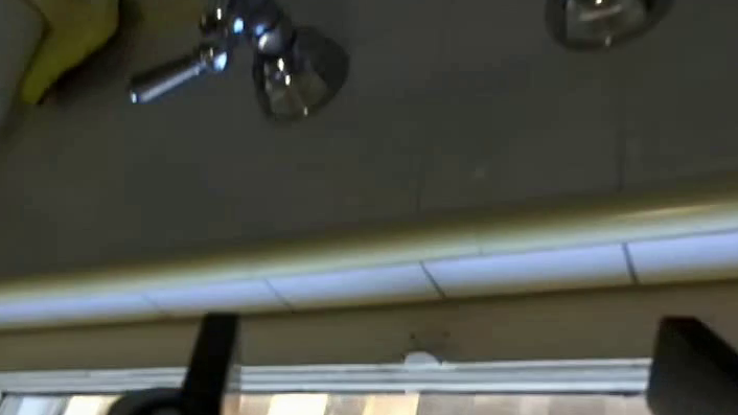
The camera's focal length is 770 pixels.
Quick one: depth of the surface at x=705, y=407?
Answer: 0.145 m from the camera.
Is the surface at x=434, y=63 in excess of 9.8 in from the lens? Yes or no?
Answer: Yes
